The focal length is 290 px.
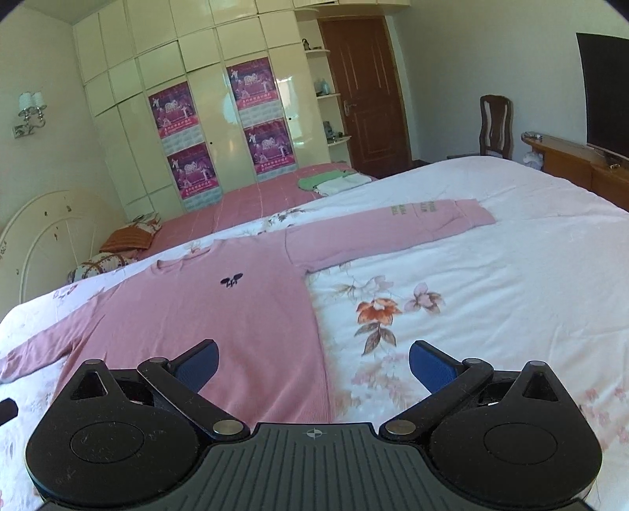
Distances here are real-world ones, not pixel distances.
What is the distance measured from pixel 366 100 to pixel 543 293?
3.178 meters

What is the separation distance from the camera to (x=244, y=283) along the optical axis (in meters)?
0.480

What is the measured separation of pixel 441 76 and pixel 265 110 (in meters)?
1.765

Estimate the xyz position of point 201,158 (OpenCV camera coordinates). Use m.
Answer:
(-1.000, -1.003, 2.317)

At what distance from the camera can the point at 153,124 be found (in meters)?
2.030

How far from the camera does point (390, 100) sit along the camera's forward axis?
288.1 cm

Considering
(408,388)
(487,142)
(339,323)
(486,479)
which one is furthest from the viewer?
(487,142)

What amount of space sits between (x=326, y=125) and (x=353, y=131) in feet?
1.261

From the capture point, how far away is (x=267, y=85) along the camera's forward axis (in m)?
2.152

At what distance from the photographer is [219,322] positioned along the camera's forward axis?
0.409 metres

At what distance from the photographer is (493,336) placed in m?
0.277

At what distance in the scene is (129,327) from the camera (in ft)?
1.466

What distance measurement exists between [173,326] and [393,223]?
16.87 inches

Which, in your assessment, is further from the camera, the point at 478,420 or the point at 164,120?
the point at 164,120

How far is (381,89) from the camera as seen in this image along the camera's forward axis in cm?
279.2

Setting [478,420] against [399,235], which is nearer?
[478,420]

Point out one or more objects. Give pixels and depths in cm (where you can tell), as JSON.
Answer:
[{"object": "bedspread", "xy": [472, 275], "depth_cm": 36.5}, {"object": "wooden cabinet", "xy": [570, 157]}]

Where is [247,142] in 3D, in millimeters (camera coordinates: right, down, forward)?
(-595, -1144, 2363)
